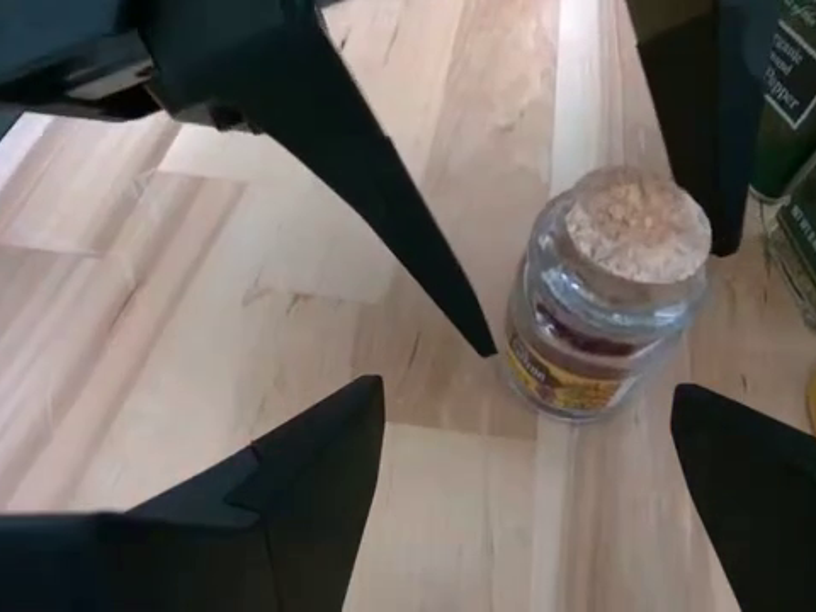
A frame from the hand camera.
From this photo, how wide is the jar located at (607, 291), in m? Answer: 0.037 m
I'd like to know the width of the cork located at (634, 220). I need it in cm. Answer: 2.8 cm
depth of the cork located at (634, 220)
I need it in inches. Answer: 4.3 in
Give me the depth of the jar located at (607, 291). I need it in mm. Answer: 106 mm
